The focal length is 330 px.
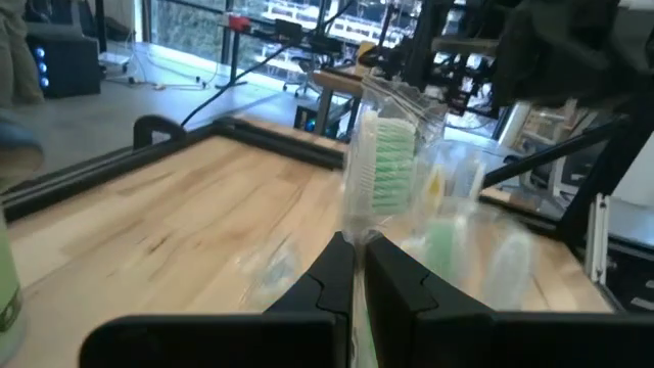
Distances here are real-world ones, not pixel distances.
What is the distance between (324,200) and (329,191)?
0.129 ft

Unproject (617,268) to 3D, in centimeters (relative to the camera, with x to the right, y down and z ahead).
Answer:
(52.8, 14.9, 59.8)

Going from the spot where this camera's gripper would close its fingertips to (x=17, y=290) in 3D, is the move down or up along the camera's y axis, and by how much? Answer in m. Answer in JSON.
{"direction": "down", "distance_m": 0.058}

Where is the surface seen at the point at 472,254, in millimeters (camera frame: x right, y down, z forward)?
(217, 101, 499)

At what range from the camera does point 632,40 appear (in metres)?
0.18

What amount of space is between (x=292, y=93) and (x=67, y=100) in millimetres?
2436

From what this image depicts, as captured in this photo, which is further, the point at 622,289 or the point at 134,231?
the point at 622,289

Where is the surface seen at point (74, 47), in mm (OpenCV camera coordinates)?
(-2304, -1261, 2954)

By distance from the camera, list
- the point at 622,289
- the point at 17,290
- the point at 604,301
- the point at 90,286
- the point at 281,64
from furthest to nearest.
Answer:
the point at 281,64 → the point at 622,289 → the point at 604,301 → the point at 90,286 → the point at 17,290

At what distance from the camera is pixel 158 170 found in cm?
52.5

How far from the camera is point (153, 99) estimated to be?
351.5 cm

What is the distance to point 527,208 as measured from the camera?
0.67 metres

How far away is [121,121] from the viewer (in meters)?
2.85

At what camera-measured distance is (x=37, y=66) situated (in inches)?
108.57

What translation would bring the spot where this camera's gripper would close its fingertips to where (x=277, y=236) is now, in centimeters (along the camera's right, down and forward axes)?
(-7.9, 4.7, 33.0)

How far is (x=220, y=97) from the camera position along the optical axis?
12.693 feet

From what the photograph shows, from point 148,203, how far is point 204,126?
0.30 metres

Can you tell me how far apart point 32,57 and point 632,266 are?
3787mm

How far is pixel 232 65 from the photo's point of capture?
457.3cm

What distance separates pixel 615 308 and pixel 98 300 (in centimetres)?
63.7

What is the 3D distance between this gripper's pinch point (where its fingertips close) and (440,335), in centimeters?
6.1

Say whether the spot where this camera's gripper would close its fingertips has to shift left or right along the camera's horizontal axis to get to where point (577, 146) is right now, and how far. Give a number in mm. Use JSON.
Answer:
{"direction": "right", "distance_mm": 403}

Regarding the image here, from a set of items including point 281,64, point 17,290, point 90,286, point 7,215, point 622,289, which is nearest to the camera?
point 17,290

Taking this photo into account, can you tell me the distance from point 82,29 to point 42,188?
13.246 feet

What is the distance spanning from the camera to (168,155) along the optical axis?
0.58 m

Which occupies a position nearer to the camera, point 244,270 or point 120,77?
point 244,270

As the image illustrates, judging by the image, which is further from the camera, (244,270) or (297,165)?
(297,165)
